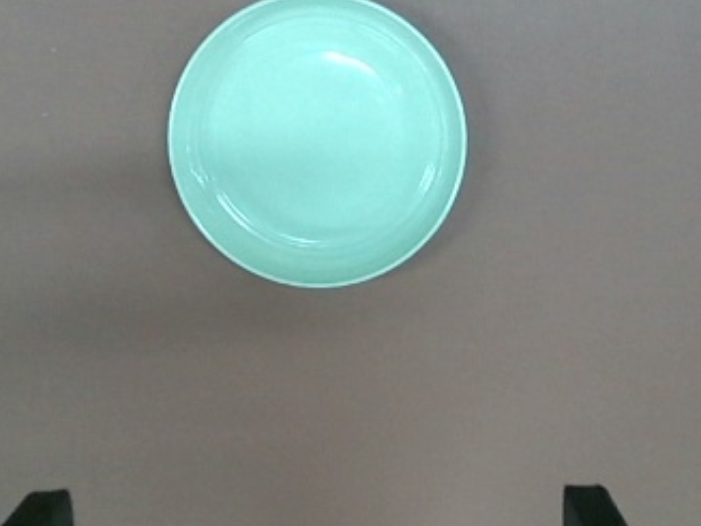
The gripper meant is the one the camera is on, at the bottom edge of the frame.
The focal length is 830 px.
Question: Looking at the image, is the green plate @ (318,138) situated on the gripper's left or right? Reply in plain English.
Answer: Looks like left.

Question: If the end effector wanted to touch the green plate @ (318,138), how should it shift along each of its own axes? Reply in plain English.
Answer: You'd move 2.3 centimetres to the left, 5.5 centimetres up and 41.7 centimetres forward.

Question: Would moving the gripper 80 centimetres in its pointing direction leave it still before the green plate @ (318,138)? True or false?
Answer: false

